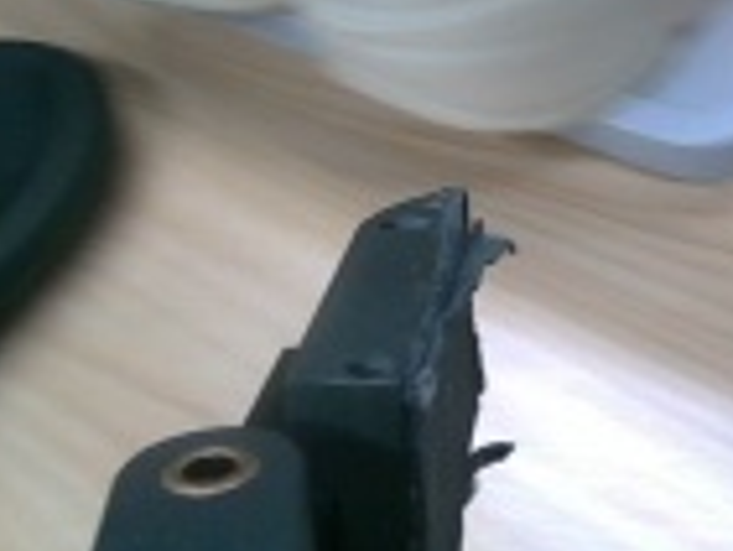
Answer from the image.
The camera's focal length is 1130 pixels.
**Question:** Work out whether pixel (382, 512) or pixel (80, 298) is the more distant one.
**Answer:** pixel (80, 298)

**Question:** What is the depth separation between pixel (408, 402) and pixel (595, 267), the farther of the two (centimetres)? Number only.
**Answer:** 16

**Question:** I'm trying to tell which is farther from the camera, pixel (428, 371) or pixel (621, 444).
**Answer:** pixel (621, 444)

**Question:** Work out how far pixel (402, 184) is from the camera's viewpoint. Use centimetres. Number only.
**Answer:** 27

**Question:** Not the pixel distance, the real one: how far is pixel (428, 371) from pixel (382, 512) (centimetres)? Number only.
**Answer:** 1

